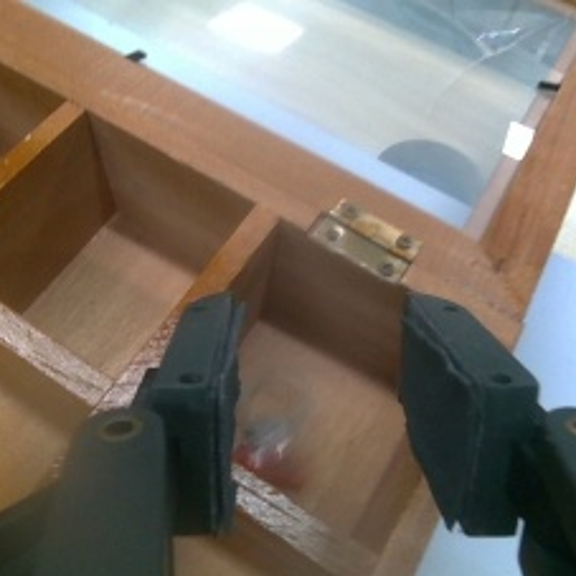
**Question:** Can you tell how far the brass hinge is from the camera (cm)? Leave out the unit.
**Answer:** 14.1

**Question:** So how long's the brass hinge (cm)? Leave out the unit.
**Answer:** 2.5

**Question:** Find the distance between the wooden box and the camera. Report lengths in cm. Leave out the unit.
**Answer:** 14.1

